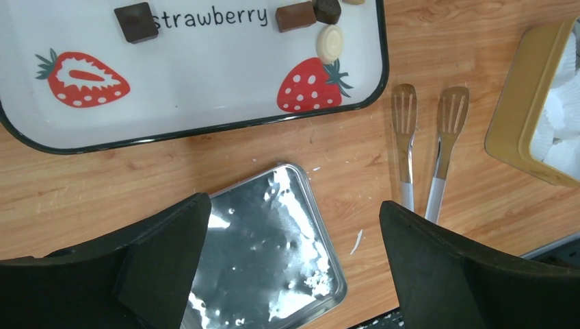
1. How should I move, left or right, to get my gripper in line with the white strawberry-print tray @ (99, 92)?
left
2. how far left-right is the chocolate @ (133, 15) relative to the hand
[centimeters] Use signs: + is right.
-13.6
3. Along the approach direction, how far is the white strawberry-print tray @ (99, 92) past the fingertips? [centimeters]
13.0
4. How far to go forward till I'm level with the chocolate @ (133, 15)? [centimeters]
16.7
